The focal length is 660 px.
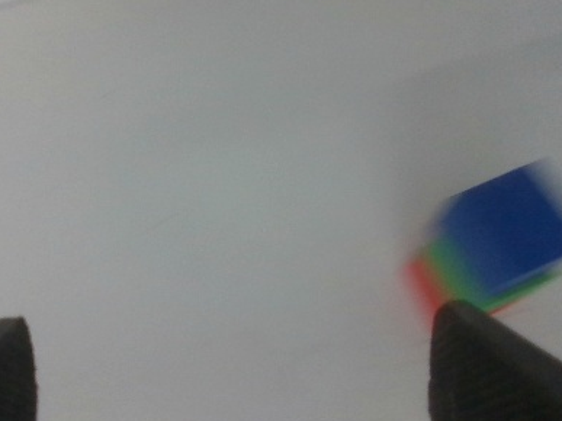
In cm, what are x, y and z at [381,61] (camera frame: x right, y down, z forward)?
(8.3, -12.5, 55.7)

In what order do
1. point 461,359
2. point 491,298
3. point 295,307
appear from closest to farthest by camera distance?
point 461,359, point 491,298, point 295,307

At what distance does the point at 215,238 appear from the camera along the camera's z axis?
50.2 centimetres

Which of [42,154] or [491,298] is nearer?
[491,298]

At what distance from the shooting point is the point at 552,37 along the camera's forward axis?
56.2 cm

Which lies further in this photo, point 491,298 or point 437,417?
point 491,298

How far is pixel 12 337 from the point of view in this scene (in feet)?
0.338

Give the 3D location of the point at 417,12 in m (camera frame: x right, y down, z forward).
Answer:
(0.116, -0.170, 0.574)

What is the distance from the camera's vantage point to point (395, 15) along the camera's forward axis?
1.881ft

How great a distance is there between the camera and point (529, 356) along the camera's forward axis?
0.098 m

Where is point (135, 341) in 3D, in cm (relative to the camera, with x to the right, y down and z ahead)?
(-10.6, 9.6, 47.5)

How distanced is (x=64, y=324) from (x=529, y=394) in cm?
44.1

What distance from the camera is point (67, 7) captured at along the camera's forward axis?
1.922 feet

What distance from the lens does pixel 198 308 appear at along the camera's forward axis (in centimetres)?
48.4

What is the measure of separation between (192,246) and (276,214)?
0.069m

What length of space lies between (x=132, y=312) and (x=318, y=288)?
139 mm

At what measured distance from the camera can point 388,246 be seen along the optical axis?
49.8 cm

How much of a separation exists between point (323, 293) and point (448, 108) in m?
0.184

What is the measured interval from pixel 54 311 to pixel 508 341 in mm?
437

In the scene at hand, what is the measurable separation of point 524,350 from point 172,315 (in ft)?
1.325

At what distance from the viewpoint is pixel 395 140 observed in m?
0.530

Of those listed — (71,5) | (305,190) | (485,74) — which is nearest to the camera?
(305,190)
